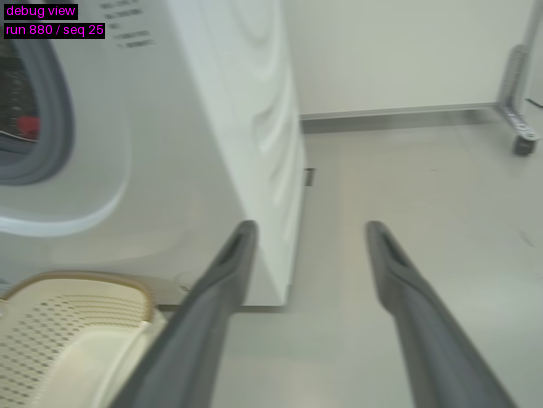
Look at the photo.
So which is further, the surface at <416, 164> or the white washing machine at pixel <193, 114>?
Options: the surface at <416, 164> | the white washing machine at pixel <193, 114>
the surface at <416, 164>
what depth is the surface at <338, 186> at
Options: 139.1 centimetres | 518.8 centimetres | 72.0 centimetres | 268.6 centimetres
72.0 centimetres
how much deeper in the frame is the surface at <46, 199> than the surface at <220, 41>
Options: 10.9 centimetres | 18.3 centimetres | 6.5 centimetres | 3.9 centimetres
10.9 centimetres
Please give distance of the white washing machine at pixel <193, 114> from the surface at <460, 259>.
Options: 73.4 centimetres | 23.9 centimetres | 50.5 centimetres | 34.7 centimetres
50.5 centimetres
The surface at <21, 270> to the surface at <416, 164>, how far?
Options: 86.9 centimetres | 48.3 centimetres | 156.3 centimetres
86.9 centimetres
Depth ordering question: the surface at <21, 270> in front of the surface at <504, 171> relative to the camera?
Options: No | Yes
Yes
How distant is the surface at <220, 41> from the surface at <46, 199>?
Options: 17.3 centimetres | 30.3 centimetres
30.3 centimetres
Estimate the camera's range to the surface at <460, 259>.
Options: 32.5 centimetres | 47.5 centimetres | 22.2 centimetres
47.5 centimetres
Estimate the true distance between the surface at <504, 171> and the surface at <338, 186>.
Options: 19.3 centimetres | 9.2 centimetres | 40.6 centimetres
40.6 centimetres
